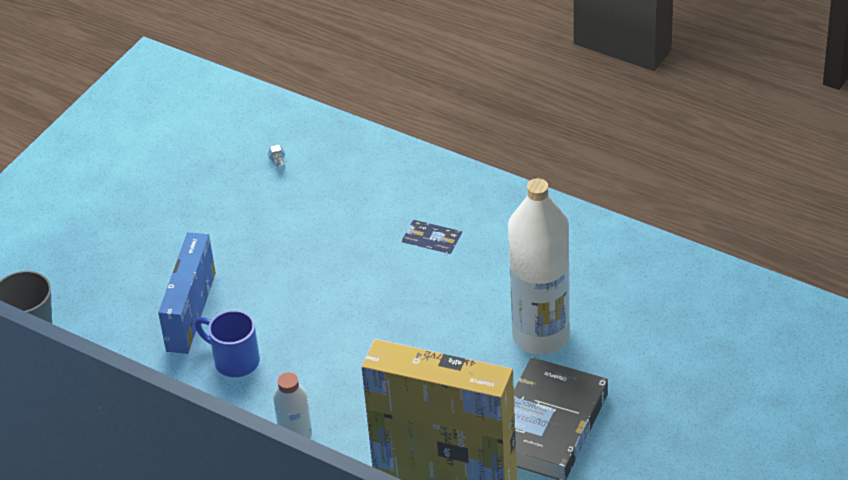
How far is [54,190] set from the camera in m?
3.65

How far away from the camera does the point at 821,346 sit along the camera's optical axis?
3.32 m

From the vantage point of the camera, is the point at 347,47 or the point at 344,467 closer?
the point at 344,467

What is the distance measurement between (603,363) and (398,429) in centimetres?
42.8

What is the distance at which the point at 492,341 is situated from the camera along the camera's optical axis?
336.3 cm

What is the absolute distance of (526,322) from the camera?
3.30 m

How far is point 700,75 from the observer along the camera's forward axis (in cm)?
473.1

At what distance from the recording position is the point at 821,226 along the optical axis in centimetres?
439.0

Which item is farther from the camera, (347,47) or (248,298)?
(347,47)

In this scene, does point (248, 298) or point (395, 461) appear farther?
point (248, 298)

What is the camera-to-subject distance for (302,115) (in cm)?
375.3

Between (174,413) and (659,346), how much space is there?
36.75 inches

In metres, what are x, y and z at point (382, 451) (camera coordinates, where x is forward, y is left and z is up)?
(3.076, 0.058, -0.295)

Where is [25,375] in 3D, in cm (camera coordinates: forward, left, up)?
(282.2, 50.9, -17.3)

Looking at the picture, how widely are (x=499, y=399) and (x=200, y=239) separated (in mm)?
713

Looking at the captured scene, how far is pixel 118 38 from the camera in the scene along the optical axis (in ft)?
16.15

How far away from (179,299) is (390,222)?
403 mm
